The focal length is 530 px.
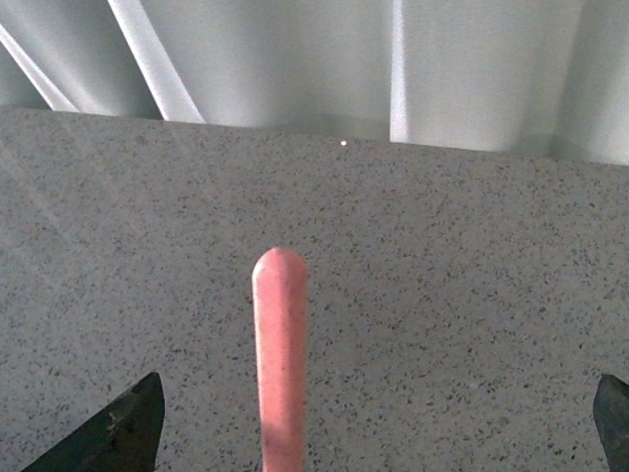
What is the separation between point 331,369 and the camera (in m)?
0.295

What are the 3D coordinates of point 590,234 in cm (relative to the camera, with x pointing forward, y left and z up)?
(32.6, -17.3, 0.1)

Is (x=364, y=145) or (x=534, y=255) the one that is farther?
(x=364, y=145)

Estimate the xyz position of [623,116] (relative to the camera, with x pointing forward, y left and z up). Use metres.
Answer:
(0.339, -0.200, 0.077)

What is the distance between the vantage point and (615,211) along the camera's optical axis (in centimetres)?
33.3

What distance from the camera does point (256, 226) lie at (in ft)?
1.238

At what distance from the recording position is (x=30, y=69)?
0.465 m

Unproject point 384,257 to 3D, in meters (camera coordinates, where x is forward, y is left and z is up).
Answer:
(0.340, -0.045, -0.014)

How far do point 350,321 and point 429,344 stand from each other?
0.160 ft

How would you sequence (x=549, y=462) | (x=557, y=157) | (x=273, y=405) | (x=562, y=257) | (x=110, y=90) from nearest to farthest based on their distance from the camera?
(x=273, y=405)
(x=549, y=462)
(x=562, y=257)
(x=557, y=157)
(x=110, y=90)

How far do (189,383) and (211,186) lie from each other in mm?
164

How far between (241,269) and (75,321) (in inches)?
4.59

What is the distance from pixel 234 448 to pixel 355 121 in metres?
0.273

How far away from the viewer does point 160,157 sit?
445 mm

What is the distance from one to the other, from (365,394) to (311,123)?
0.815 ft

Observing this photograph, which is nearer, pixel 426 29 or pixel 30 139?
pixel 426 29

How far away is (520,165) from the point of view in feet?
1.220

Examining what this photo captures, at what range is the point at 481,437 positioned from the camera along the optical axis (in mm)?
257

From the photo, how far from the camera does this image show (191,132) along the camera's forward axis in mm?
458

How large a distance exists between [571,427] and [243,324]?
0.192 m

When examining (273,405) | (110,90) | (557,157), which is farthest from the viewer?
(110,90)

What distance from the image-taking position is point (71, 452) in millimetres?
73

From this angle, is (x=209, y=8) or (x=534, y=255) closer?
(x=534, y=255)
